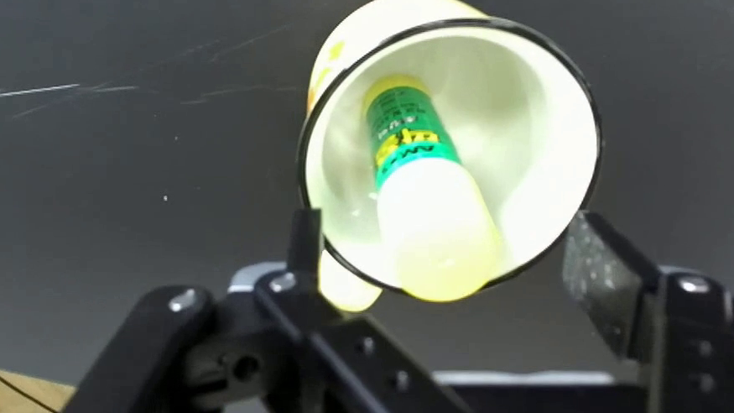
[INFO] the glue stick physical width (inches): 1.1
[INFO] the glue stick observed depth (inches): 6.8
